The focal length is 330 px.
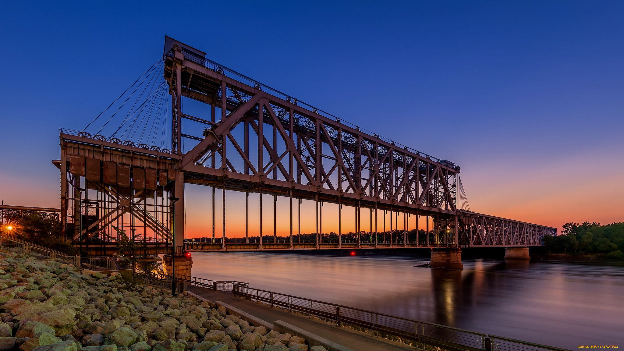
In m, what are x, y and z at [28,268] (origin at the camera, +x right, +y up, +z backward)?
(-15.90, -5.21, -18.36)

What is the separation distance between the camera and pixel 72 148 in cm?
3162

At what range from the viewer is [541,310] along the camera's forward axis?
4328 centimetres

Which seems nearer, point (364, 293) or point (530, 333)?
point (530, 333)

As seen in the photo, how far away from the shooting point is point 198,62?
142 feet

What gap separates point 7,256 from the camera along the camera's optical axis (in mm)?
20516

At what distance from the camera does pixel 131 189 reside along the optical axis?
35156 millimetres

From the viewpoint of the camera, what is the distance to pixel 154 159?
120 feet

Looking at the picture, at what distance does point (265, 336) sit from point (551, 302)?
52.9m

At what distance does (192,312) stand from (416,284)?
59.2 metres

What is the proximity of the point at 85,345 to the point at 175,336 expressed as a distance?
3.78m

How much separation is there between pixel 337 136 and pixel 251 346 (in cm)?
5461

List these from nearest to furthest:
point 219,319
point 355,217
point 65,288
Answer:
point 65,288 → point 219,319 → point 355,217

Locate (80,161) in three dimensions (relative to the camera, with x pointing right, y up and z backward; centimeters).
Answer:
(-2233, 137, -3167)

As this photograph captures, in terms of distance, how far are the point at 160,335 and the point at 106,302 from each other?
19.3 feet

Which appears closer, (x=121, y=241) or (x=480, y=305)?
(x=121, y=241)

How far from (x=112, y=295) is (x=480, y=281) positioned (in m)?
75.2

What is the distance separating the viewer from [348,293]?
2185 inches

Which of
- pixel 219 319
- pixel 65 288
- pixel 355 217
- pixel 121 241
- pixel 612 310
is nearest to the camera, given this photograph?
pixel 65 288

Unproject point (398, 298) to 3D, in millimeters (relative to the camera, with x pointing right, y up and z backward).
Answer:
(13269, -18799, -50000)

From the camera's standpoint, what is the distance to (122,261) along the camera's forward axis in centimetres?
3169

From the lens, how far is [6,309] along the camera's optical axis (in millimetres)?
10641

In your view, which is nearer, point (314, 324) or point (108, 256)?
point (314, 324)
